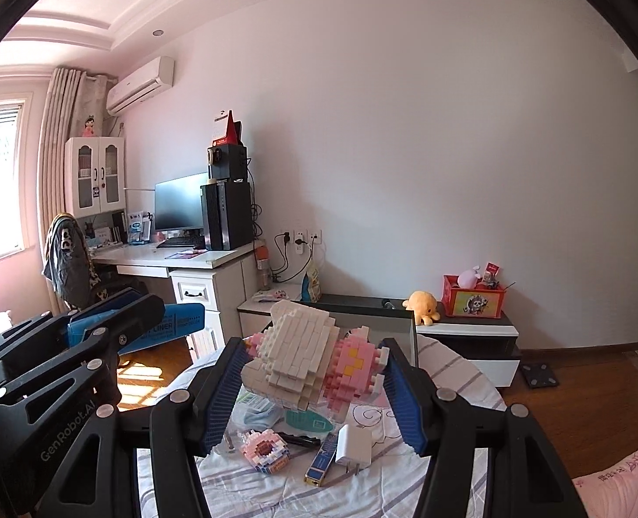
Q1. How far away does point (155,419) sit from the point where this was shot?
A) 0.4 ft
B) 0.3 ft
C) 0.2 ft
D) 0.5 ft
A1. C

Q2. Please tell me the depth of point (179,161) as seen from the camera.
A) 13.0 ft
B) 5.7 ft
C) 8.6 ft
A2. B

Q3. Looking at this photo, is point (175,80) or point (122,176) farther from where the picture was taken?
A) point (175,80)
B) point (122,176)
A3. B

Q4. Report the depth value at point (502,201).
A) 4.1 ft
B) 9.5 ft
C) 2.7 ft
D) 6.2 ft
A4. A

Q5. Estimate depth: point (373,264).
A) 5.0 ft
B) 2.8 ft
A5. A

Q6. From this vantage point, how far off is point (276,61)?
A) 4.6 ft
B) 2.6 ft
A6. A

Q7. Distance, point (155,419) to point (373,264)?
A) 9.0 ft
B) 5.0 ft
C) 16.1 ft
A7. B

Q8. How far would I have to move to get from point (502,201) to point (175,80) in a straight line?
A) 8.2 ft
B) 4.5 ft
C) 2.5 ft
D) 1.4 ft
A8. A

